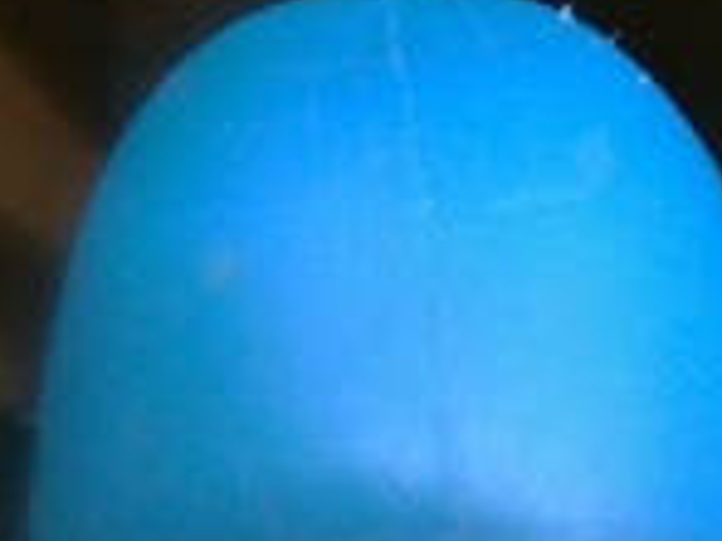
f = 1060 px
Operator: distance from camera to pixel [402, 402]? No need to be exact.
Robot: 69 millimetres
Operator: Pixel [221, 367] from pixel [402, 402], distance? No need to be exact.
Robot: 13 millimetres
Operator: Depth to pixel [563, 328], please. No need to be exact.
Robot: 72 millimetres
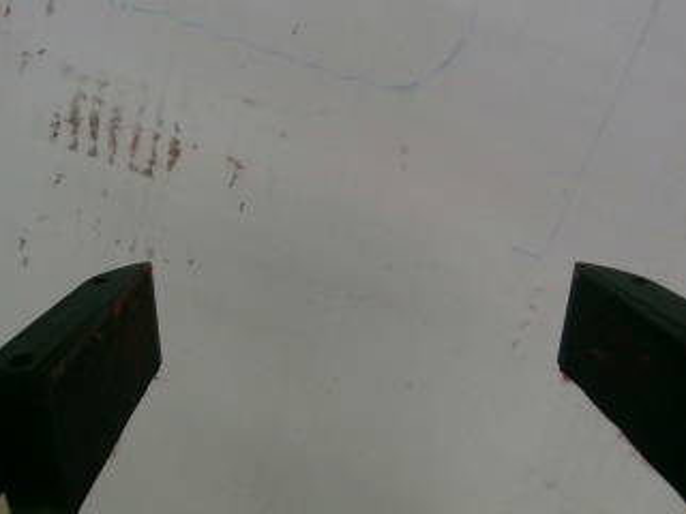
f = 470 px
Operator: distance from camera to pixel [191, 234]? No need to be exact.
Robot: 248 millimetres
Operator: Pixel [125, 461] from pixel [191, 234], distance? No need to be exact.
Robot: 154 millimetres
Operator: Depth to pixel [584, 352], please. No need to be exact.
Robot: 95 millimetres
